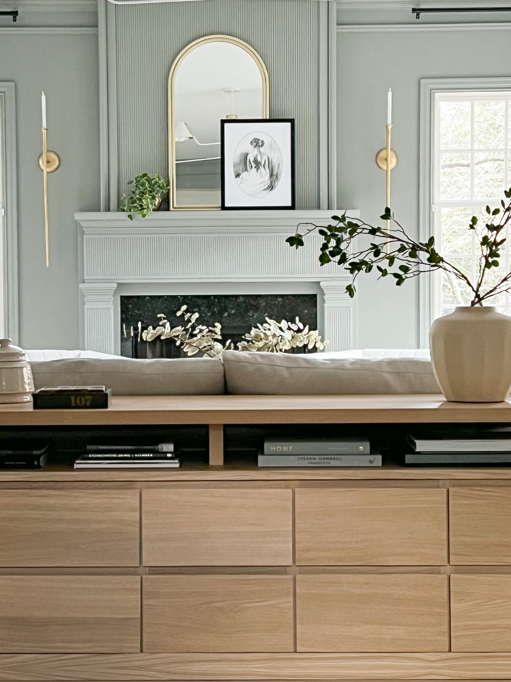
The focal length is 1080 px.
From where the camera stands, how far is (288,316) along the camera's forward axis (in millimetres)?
6626

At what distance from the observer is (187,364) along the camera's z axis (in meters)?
3.02

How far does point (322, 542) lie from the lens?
2.66m

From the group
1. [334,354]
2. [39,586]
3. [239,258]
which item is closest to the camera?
[39,586]

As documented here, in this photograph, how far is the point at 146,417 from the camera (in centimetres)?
261

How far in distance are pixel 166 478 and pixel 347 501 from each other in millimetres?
449

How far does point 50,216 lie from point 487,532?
14.9 ft

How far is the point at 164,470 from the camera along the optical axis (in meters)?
2.69

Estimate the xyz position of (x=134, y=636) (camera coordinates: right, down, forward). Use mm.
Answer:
(-299, 728, 2667)

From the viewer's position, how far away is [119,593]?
2659 millimetres

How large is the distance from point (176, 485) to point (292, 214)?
3959mm

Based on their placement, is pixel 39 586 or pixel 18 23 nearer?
pixel 39 586

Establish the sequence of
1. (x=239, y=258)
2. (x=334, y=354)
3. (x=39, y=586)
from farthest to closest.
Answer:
(x=239, y=258), (x=334, y=354), (x=39, y=586)

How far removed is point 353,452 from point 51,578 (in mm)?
810

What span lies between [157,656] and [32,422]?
656mm

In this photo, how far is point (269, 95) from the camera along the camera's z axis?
6.56m

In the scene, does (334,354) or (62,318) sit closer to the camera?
(334,354)

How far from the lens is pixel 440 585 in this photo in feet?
8.75

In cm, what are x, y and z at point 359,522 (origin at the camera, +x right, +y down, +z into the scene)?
(25, 44, 267)

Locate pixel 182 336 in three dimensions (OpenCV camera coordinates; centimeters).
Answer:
(-44, -3, 643)

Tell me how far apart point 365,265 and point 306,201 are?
3.84m

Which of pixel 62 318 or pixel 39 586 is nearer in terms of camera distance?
pixel 39 586

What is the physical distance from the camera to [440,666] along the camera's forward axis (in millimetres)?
2673
